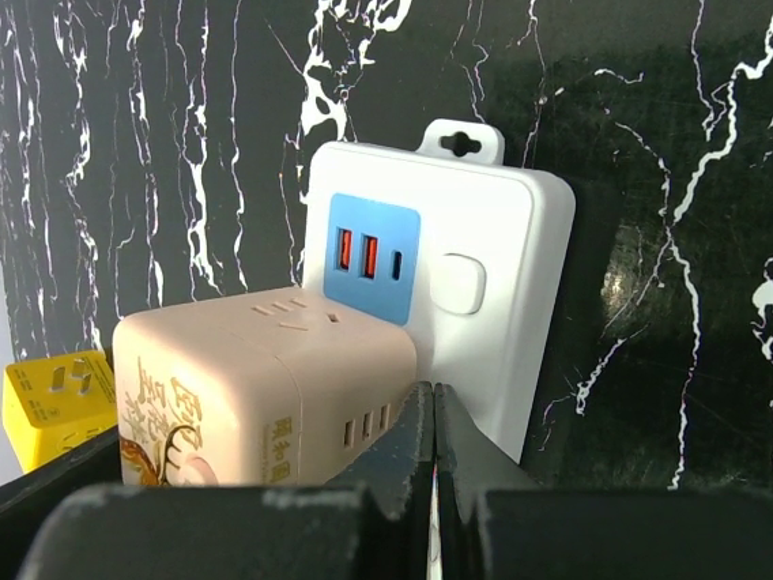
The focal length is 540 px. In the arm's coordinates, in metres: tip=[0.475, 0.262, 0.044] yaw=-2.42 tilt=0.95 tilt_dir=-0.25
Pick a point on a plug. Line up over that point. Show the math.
Plug: at (264, 388)
Where the gripper would land: (434, 396)
Offset right in the picture ≈ -0.004 m
Offset up in the picture ≈ 0.013 m
Picture right, in the arm's axes = (cos(yaw), sin(yaw)) = (cos(-2.42), sin(-2.42)) = (-0.751, -0.661)
Picture up, in the arm's axes = (-sin(yaw), cos(yaw)) = (0.661, -0.751)
Move = offset right × picture right + offset up × picture up = -0.004 × (-0.751, -0.661) + 0.013 × (0.661, -0.751) = (0.012, -0.007) m
Goal = tip + move = (0.475, 0.262) + (0.012, -0.007) = (0.487, 0.255) m
Distance to move = √(0.012² + (-0.007)²) = 0.014 m
Lined up already (within 0.02 m)? 0.014 < 0.02, so yes
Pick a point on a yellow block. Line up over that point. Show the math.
Yellow block: at (59, 399)
Where the gripper would land: (434, 396)
Offset right in the picture ≈ -0.329 m
Offset up in the picture ≈ -0.054 m
Picture right, in the arm's axes = (cos(yaw), sin(yaw)) = (cos(-2.42), sin(-2.42)) = (-0.751, -0.661)
Picture up, in the arm's axes = (-sin(yaw), cos(yaw)) = (0.661, -0.751)
Move = offset right × picture right + offset up × picture up = -0.329 × (-0.751, -0.661) + (-0.054) × (0.661, -0.751) = (0.211, 0.258) m
Goal = tip + move = (0.475, 0.262) + (0.211, 0.258) = (0.686, 0.520) m
Distance to move = √(0.211² + 0.258²) = 0.333 m
Lined up already (within 0.02 m)? 0.333 ≥ 0.02, so no
